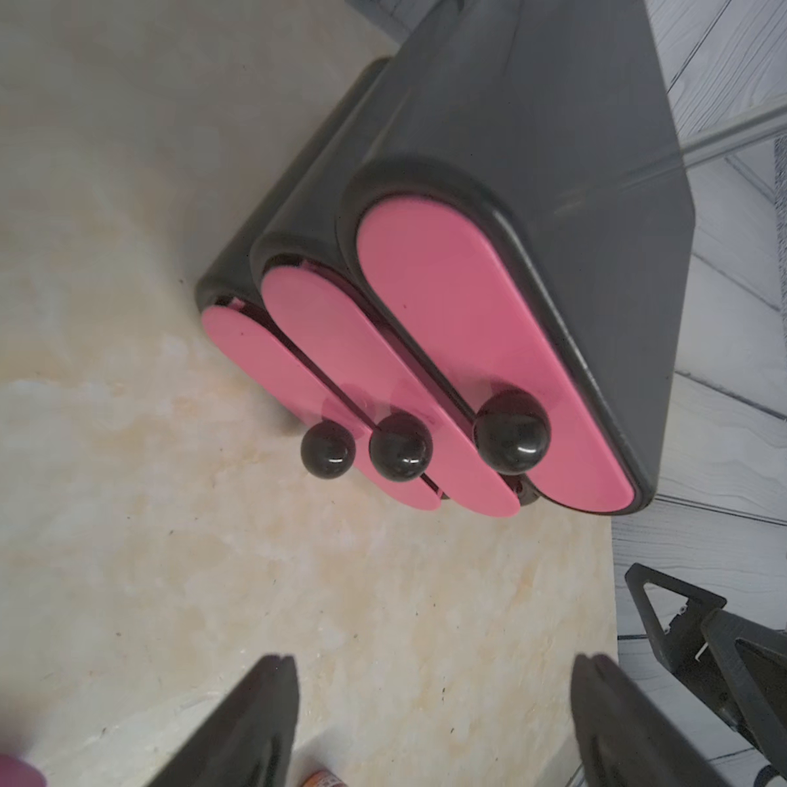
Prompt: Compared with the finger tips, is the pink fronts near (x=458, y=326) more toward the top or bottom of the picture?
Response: The pink fronts near (x=458, y=326) is nearer the top of the picture than the finger tips.

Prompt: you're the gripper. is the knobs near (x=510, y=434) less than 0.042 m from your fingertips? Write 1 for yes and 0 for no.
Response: 0

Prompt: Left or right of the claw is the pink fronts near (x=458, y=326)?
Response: Hmm, right.

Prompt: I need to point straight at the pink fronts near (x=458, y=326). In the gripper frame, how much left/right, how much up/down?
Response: Shift 14 mm right and 43 mm up.

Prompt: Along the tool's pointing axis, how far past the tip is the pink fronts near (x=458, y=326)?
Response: 88 mm.

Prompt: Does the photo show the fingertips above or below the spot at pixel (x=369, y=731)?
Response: The fingertips appear above the spot at pixel (x=369, y=731) in the photo.

